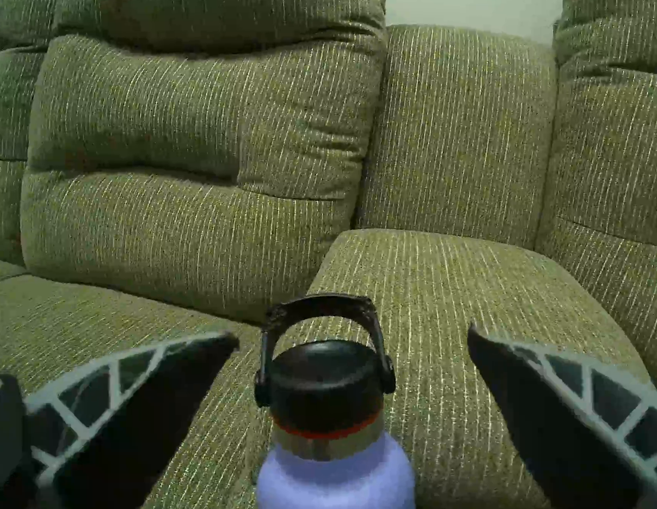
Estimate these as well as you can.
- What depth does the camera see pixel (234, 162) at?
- 525 mm, roughly.
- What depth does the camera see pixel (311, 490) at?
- 143 mm, roughly.
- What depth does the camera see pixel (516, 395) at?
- 84 mm, roughly.
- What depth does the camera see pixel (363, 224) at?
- 606 mm, roughly.
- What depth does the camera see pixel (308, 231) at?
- 517 mm, roughly.
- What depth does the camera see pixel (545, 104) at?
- 541 mm, roughly.
